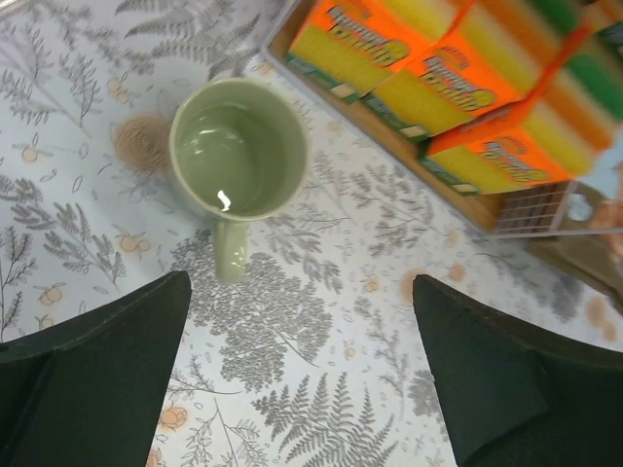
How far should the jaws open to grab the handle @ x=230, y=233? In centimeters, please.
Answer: 2.1 cm
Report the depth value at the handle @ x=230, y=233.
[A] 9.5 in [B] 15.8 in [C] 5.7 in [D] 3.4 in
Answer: A
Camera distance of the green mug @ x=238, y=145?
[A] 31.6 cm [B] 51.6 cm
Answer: A
